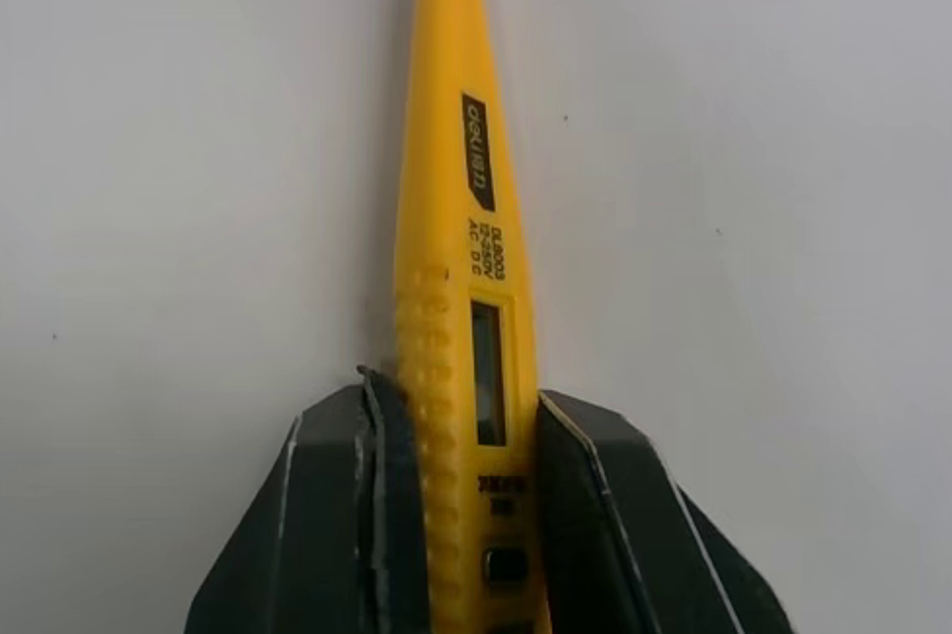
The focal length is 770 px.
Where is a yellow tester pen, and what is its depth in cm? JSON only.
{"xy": [455, 170], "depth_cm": 9.8}
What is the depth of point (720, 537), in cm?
6.6
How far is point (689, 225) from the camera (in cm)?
10.0
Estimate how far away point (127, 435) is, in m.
0.09
